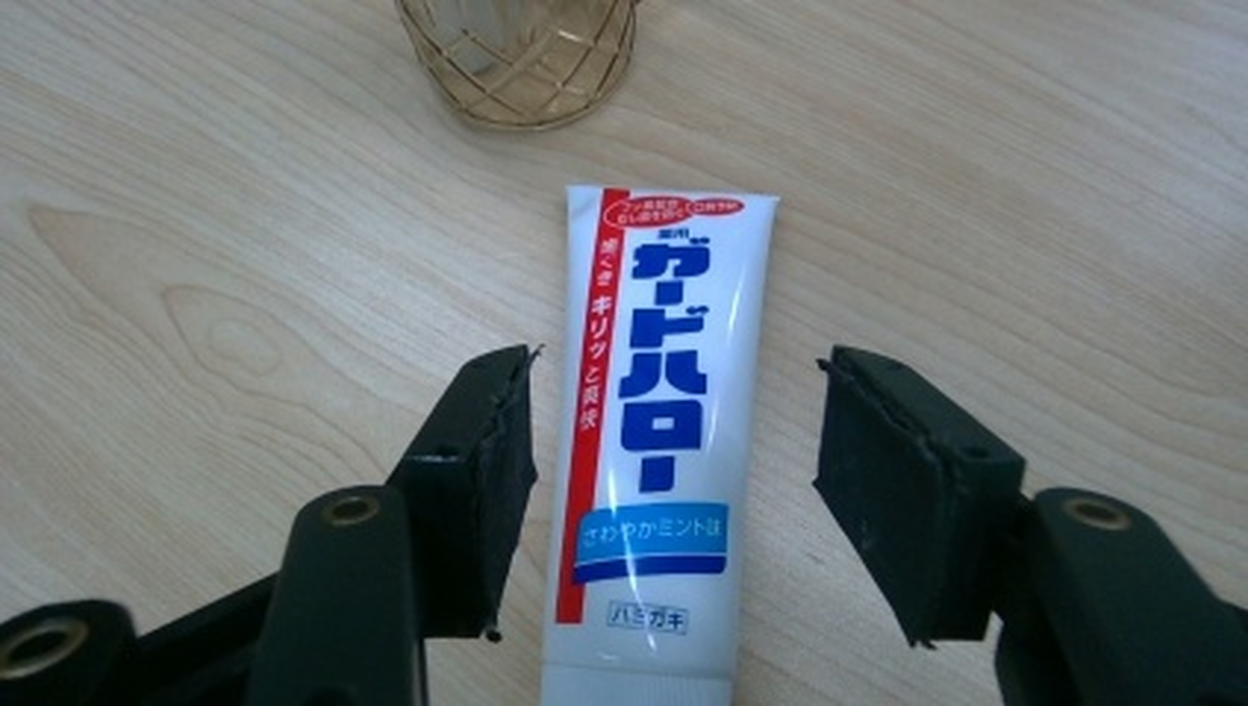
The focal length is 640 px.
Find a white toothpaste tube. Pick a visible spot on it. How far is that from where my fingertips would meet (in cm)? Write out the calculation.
Where the fingertips would meet: at (673, 389), depth ~ 11.2 cm
White toothpaste tube: at (657, 442), depth ~ 13.7 cm
Ahead = object depth - fingertip depth = 13.7 - 11.2 = 2.5 cm
Right of the fingertips ~ -0.1 cm
Down from the fingertips ~ 1.3 cm
Distance = sqrt(ahead**2 + right**2 + down**2) = sqrt(2.5**2 + (-0.1)**2 + 1.3**2) = 2.8 cm
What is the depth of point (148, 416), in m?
0.17
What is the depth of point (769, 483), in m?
0.17
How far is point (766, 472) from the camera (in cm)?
16.6
